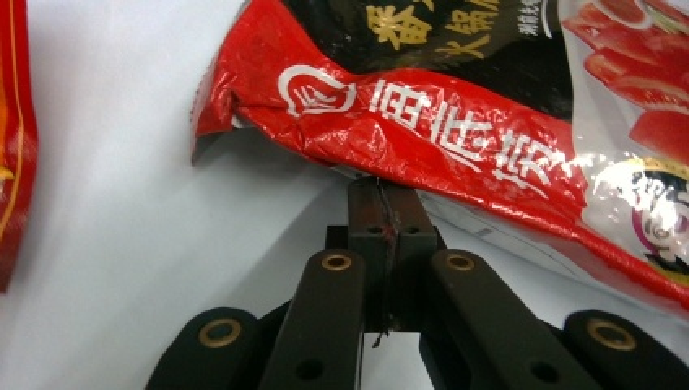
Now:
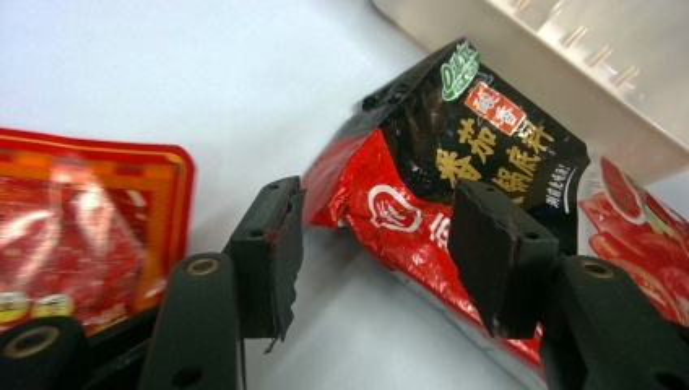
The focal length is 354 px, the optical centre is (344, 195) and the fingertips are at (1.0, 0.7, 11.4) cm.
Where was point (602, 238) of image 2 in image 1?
[600, 56]
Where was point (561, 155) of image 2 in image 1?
out of view
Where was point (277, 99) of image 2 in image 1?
out of view
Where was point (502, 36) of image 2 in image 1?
out of view
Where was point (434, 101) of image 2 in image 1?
out of view
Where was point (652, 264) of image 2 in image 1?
[671, 71]
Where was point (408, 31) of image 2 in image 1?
out of view
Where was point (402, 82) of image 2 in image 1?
out of view
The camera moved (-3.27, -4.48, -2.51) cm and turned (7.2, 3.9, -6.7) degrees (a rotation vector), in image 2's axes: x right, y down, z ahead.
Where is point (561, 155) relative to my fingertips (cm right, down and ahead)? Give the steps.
Same point in image 1: out of view, so can't triangulate
Depth ≈ 18.6 cm
Right of the camera = (x - centre x) · depth / focal length = (561 - 344) · 18.6 / 354 = 11.4 cm
Down from the camera = (y - centre y) · depth / focal length = (155 - 195) · 18.6 / 354 = -2.1 cm
From the fingertips = (right, down, depth) - fingertips = (11.4, -2.1, 18.6) - (1.0, 0.7, 11.4) = (10.4, -2.8, 7.2) cm
If I closed now, would that point be between the fingertips? no
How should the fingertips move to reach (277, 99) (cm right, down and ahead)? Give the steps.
Same point in image 1: out of view, so can't triangulate
Depth ≈ 17.9 cm
Right of the camera = (x - centre x) · depth / focal length = (277 - 344) · 17.9 / 354 = -3.4 cm
Down from the camera = (y - centre y) · depth / focal length = (99 - 195) · 17.9 / 354 = -4.9 cm
From the fingertips = (right, down, depth) - fingertips = (-3.4, -4.9, 17.9) - (1.0, 0.7, 11.4) = (-4.4, -5.6, 6.5) cm
If I closed now, would that point be between the fingertips? no
